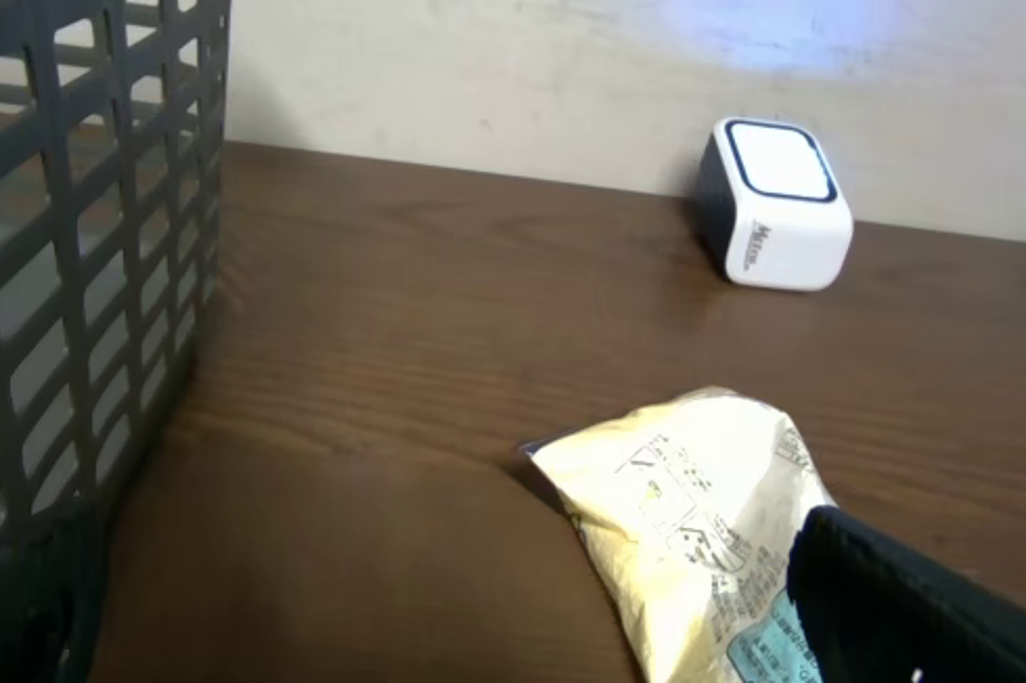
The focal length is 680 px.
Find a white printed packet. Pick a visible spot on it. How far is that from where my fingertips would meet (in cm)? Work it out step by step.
Where the fingertips would meet: at (451, 548), depth ≈ 9.5 cm
White printed packet: at (689, 485), depth ≈ 26.3 cm
Forward = object depth − fingertip depth = 26.3 − 9.5 = 16.8 cm
Right of the fingertips ≈ 9.1 cm
Down from the fingertips ≈ 3.5 cm
Straight-line distance = √(forward² + right² + down²) = √(16.8² + 9.1² + 3.5²) = 19.4 cm
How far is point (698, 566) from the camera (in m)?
0.248
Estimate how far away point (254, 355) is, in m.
0.352
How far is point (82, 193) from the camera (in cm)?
18.0
